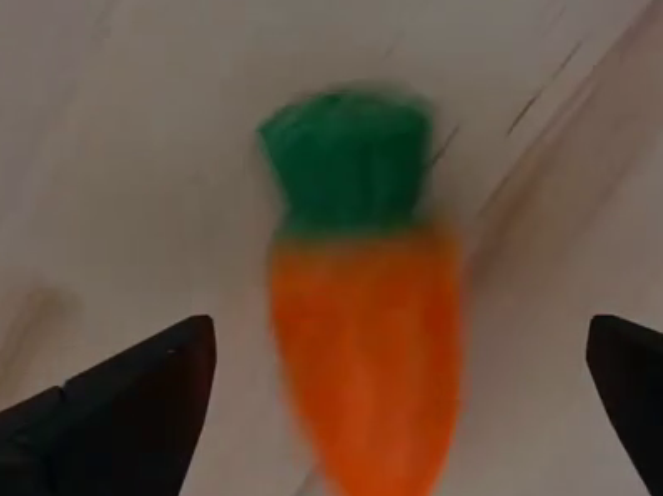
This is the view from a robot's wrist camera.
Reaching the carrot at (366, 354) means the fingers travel 0.8 cm to the left, 0.0 cm down and 0.3 cm back.
